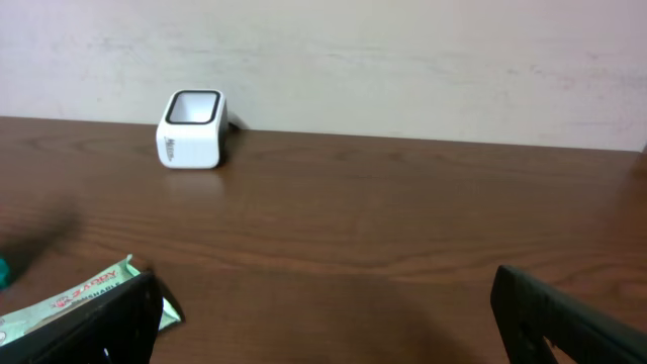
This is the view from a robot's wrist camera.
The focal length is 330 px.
the pale green packet near (21, 322) sideways correction: Left 20cm
TCP to the pale green packet near (21, 322) along tool axis: 9cm
